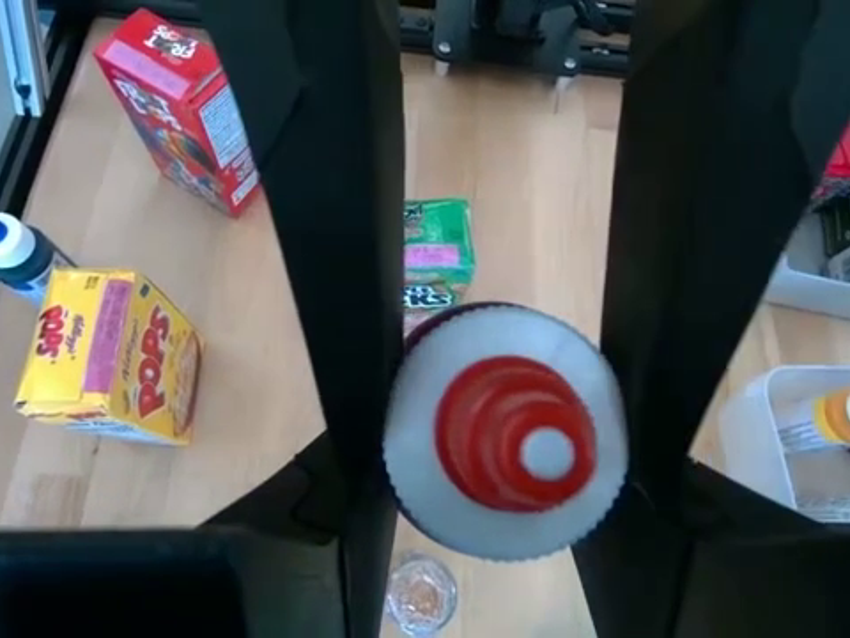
Q: If you cropped rows off the bottom of the photo one at a time, which of the red nozzle cap at x=517, y=451 or the blue-capped bottle at x=16, y=254 would disappear first? Format: JSON
A: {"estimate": "the red nozzle cap"}
Q: Would the red nozzle cap at x=517, y=451 have to shift right in the image to move horizontally toward the blue-capped bottle at x=16, y=254? Format: JSON
A: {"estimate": "no"}
Q: If a lamp at the camera lit two equally pale objects, which would get less light, the blue-capped bottle at x=16, y=254 or the red nozzle cap at x=517, y=451? Format: JSON
A: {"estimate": "the blue-capped bottle"}
Q: To centre the red carton at x=158, y=64 in the frame, would a right or left pan of the camera help? Format: JSON
A: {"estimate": "left"}
Q: Were this image turned on its side clockwise, would the red nozzle cap at x=517, y=451 be shown below or above the blue-capped bottle at x=16, y=254? Format: JSON
A: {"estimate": "below"}
